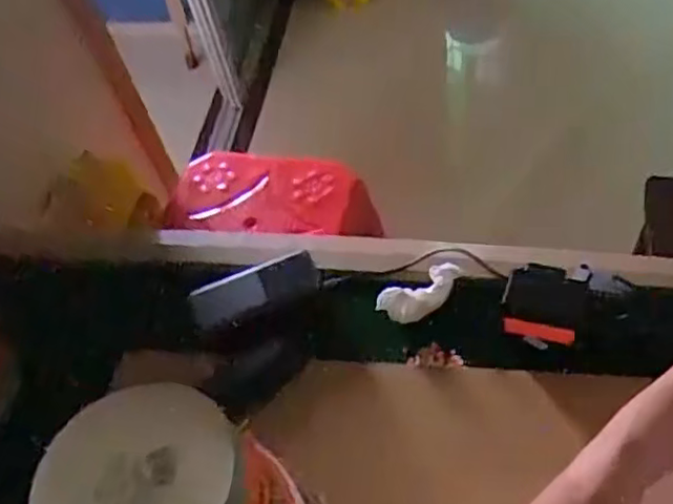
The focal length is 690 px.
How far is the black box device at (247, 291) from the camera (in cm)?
72.0
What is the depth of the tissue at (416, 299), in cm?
70.3
